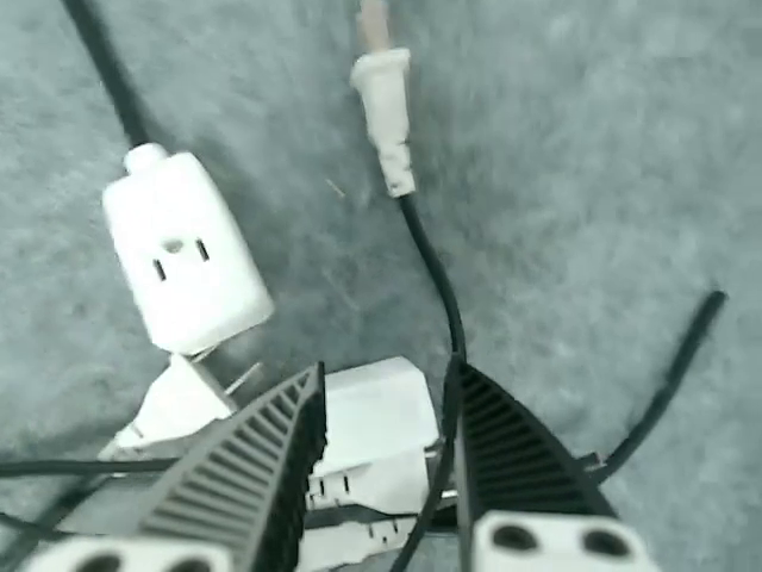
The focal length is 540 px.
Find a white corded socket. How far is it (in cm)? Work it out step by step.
Pixel: (199, 291)
Edges: (133, 149), (221, 341)
Size in pixels = √((221 - 133)² + (341 - 149)²) = 211 px
Real size ≈ 6.5 cm
Distance = focal length × real size / size in pixels = 540 × 6.5 / 211 = 16.6 cm
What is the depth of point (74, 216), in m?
0.174
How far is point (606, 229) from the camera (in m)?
0.194
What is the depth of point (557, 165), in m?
0.196
